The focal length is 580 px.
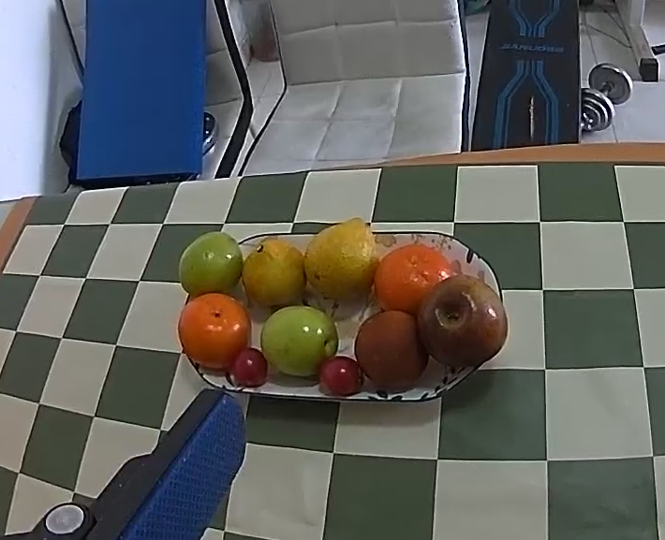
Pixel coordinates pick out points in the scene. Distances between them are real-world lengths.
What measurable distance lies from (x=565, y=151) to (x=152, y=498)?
1.814 ft

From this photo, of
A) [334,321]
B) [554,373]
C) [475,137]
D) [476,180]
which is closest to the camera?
[554,373]

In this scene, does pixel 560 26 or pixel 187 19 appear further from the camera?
pixel 560 26

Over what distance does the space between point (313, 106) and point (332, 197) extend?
64.8cm

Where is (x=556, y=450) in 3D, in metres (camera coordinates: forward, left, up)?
(0.380, -0.155, -0.133)

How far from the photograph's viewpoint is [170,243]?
599 mm

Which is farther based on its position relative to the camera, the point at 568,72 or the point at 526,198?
the point at 568,72

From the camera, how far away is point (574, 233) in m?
0.483

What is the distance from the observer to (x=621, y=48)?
172.6cm

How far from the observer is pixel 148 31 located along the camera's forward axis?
1053mm

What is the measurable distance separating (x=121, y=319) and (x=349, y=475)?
0.932 ft

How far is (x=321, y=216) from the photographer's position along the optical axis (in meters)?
0.568

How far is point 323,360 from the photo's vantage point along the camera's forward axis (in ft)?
1.415

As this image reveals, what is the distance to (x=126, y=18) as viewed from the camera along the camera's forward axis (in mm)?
1057

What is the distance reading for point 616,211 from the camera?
484 millimetres

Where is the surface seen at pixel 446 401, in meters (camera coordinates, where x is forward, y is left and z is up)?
(0.426, -0.083, -0.101)

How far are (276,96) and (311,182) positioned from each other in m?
0.710

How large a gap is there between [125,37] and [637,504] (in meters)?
1.158

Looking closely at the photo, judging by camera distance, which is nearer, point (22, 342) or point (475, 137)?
point (22, 342)

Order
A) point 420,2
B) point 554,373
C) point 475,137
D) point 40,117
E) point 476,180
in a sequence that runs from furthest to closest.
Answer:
1. point 475,137
2. point 40,117
3. point 420,2
4. point 476,180
5. point 554,373

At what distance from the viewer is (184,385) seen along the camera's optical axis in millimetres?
495

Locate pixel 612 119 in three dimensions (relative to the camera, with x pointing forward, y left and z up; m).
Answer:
(1.426, -0.762, 0.419)

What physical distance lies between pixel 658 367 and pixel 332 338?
254 millimetres
